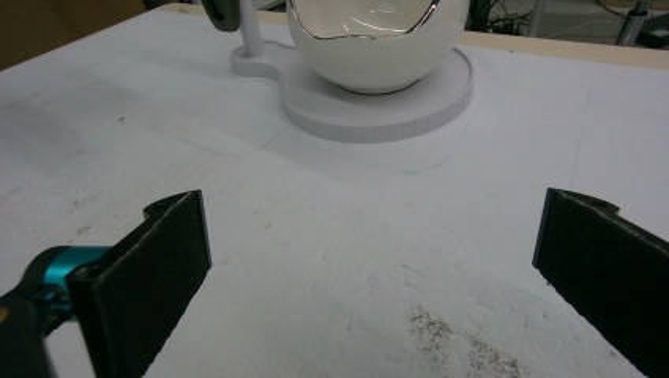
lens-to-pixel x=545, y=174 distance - 8.3 inches
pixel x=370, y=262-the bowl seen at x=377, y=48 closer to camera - pixel x=370, y=262
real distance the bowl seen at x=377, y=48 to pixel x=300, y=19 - 2.4 inches
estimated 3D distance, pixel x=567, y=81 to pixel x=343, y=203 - 8.8 inches
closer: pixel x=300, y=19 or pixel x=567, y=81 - pixel x=300, y=19
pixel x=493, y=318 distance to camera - 6.0 inches
